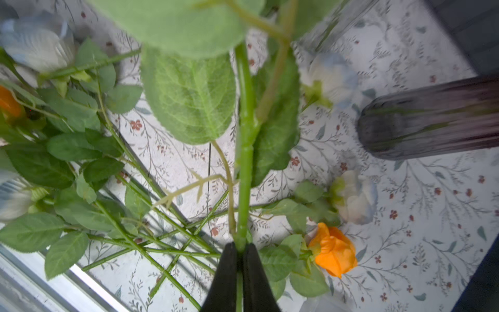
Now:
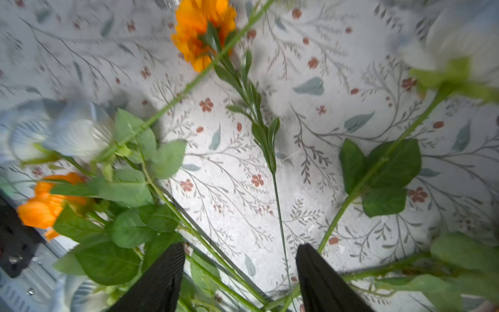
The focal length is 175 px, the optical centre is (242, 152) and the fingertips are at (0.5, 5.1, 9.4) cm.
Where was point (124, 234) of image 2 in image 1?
[64, 150]
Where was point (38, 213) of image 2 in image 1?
out of view
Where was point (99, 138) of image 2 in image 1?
[60, 55]
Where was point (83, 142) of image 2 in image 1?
[43, 50]
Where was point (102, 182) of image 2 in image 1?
[53, 94]
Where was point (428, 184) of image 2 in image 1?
[301, 155]
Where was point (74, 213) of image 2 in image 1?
[5, 121]
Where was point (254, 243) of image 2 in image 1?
[186, 180]
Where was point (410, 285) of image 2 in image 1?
[280, 210]
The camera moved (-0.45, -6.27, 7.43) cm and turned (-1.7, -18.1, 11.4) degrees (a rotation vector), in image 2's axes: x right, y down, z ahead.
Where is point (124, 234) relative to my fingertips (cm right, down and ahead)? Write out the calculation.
Same point in image 1: (64, 150)
Lens distortion: small, but non-square pixels can throw off triangulation
Estimated depth ≈ 19.3 cm
Right of the camera ≈ -12.9 cm
Down from the camera ≈ 8.4 cm
From the fingertips = (right, down, depth) − fingertips = (-12.9, 8.4, 19.3) − (0.5, 5.1, 9.4) = (-13.4, 3.3, 9.9) cm
Between the fingers? no
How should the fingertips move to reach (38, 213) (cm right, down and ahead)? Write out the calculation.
Same point in image 1: out of view, so can't triangulate
Estimated depth ≈ 19.9 cm
Right of the camera ≈ -23.2 cm
Down from the camera ≈ 6.4 cm
From the fingertips = (right, down, depth) − fingertips = (-23.2, 6.4, 19.9) − (0.5, 5.1, 9.4) = (-23.7, 1.3, 10.5) cm
Between the fingers? no
